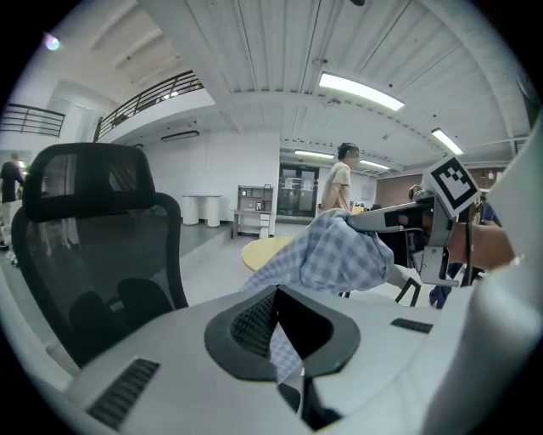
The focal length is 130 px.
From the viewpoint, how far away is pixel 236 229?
9.921ft

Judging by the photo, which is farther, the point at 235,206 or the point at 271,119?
the point at 235,206

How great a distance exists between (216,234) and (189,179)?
1973mm

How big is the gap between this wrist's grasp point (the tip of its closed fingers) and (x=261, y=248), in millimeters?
669

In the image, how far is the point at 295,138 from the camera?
131.07 inches

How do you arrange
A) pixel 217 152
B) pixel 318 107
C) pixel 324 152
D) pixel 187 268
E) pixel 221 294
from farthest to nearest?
pixel 324 152, pixel 217 152, pixel 318 107, pixel 187 268, pixel 221 294

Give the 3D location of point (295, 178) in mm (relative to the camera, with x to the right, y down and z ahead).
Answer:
(850, -1622, 4774)

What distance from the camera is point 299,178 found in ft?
15.635

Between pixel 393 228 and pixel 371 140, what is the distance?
4.002m

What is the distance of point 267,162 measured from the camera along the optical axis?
2.991m

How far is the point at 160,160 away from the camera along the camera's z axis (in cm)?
292.4

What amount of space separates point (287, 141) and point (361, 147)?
2.276 metres

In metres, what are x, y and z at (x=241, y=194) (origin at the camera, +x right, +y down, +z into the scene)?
(-0.806, -0.663, 3.097)

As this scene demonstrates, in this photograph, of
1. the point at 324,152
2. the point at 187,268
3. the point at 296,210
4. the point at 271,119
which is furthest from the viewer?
the point at 296,210

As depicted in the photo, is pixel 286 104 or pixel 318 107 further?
pixel 286 104

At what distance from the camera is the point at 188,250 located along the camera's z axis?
151.0 cm

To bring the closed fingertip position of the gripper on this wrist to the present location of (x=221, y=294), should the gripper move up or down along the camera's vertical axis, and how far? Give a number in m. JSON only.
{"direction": "down", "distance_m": 0.725}

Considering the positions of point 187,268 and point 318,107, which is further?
point 318,107

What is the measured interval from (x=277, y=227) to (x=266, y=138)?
9.213 ft

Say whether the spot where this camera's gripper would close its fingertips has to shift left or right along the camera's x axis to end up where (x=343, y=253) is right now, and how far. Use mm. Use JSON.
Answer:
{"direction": "right", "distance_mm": 85}

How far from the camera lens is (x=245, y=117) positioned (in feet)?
7.750

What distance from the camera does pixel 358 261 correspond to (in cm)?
14.5

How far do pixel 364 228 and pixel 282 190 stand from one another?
484.1 centimetres

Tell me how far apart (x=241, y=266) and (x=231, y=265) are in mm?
155

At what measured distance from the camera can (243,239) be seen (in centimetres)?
298.5

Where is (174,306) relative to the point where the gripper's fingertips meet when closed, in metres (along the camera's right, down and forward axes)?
(-0.322, 0.218, 0.189)

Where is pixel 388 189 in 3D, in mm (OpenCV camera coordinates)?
(4470, -1207, 3946)
